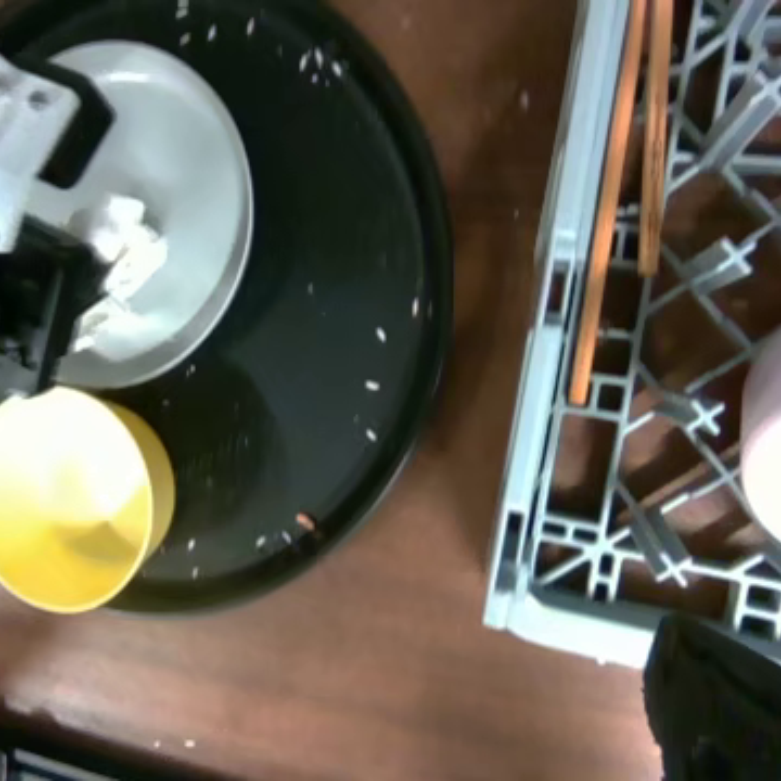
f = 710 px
the yellow bowl at (68,469) sideways distance from gripper (mm) = left: 147
fingertips to the yellow bowl at (68,469) along approach axis (mm) = 291
